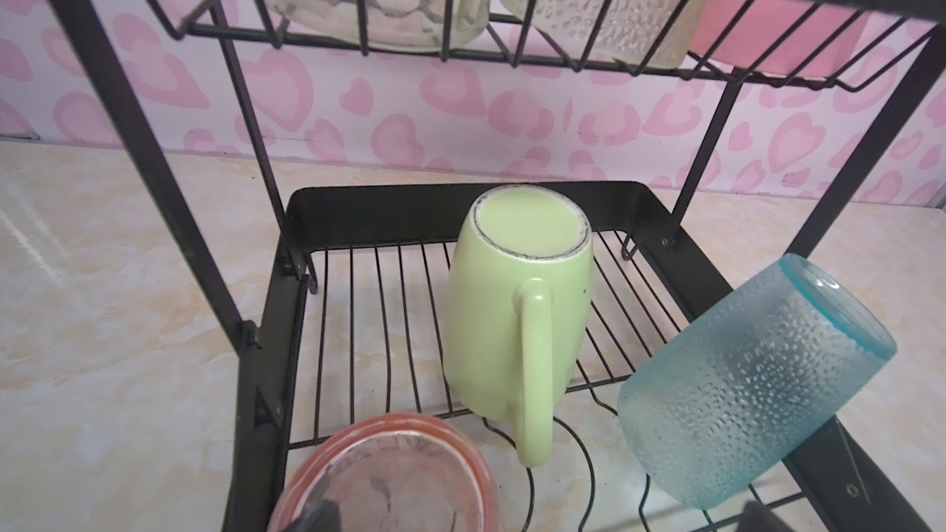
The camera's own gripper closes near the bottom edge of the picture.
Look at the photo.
<question>To get my fingers lined up with the green mug @ (522, 267), which way and how far do I move sideways? A rough figure will do.</question>
<answer>Roughly 3 mm to the left.</answer>
<question>How far should I advance the hand so its fingertips are level with the green mug @ (522, 267)? A rough figure will do.</question>
<answer>The green mug @ (522, 267) is 99 mm ahead.</answer>
<question>Before grasping, in my camera's picture, do I need to go up or down to point straight at the green mug @ (522, 267)?</question>
<answer>Up in the wrist-cam view.</answer>
